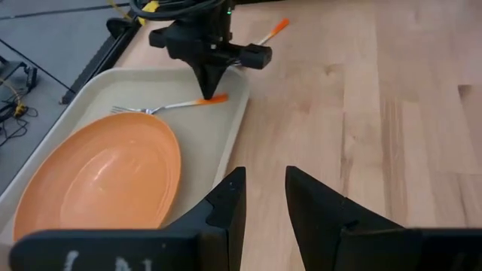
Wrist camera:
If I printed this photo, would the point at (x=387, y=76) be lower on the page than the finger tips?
No.
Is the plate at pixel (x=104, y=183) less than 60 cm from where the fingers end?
Yes.
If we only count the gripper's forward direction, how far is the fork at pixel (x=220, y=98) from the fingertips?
About 31 cm.
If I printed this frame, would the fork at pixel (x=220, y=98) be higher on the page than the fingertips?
Yes.
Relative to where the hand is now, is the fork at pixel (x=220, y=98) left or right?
Left.
